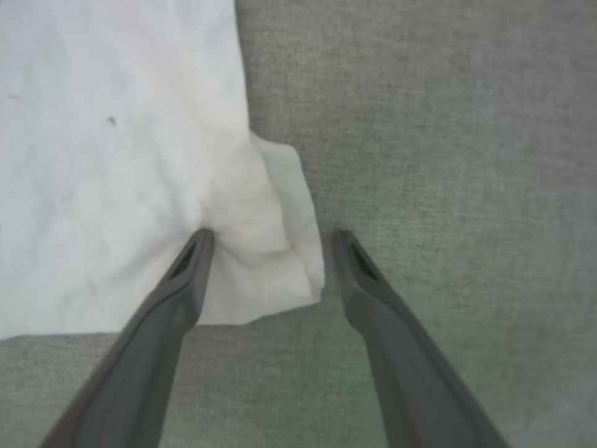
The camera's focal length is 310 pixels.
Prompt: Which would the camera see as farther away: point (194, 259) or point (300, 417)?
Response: point (300, 417)

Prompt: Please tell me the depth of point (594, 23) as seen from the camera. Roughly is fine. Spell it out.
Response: ten centimetres

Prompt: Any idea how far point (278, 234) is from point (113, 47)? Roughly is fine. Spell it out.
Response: seven centimetres

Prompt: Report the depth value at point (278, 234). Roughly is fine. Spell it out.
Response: nine centimetres

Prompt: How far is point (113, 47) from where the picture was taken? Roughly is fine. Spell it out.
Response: eight centimetres

